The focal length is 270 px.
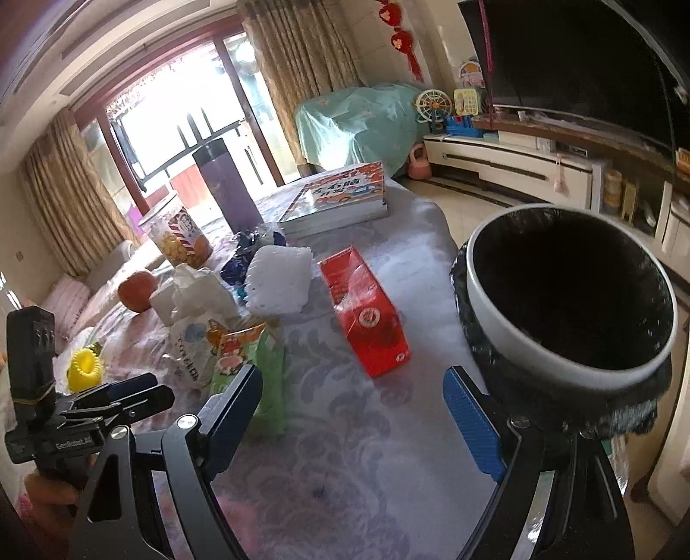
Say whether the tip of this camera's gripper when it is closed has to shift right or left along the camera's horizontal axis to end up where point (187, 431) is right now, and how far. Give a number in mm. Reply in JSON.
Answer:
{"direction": "left", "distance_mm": 52}

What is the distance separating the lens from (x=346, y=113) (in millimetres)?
1511

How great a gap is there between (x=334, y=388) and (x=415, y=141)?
5.626 ft

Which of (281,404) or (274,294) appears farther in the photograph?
(274,294)

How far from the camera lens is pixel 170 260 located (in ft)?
1.337

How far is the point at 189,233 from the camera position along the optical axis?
40.3 centimetres

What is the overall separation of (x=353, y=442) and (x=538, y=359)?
111 millimetres

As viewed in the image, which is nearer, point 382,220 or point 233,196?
point 382,220

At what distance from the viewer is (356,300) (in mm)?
150

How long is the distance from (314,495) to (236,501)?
57 millimetres

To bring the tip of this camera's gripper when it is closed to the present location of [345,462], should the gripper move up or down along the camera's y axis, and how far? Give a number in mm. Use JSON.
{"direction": "down", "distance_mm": 56}

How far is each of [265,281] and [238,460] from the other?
14.6 centimetres

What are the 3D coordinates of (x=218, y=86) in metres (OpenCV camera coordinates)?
(-1.484, -2.363, 2.023)

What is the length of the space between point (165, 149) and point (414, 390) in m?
3.576

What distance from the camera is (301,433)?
150mm

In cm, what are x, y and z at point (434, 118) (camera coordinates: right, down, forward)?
(52.3, -110.7, 133.7)

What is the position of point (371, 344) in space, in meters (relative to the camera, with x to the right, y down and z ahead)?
(0.011, 0.026, 0.142)

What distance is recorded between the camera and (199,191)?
8.826 ft

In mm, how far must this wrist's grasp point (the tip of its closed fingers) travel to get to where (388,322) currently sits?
30

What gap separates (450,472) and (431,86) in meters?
2.033

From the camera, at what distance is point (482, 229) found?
19.9cm

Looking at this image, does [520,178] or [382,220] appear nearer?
[382,220]

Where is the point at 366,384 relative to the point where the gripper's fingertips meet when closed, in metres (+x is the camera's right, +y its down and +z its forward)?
(0.009, 0.019, 0.030)

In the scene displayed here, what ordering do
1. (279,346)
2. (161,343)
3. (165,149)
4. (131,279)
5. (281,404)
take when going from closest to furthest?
(281,404), (279,346), (161,343), (131,279), (165,149)

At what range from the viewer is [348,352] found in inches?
7.21

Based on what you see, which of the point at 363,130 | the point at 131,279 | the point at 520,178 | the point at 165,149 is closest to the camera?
the point at 131,279

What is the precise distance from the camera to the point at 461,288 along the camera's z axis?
0.182 metres
